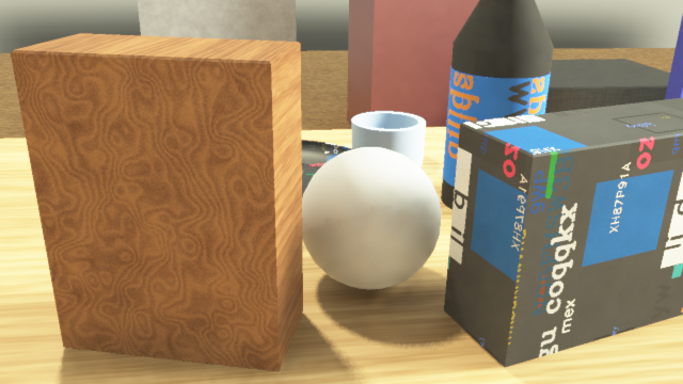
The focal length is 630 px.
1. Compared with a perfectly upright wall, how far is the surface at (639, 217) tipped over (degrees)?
0
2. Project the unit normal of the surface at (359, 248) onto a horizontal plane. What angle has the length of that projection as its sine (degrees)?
90
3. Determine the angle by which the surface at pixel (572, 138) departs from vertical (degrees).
90
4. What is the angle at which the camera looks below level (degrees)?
22
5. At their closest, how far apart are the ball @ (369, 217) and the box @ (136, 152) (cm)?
0.9
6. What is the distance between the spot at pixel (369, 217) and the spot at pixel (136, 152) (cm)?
9.5
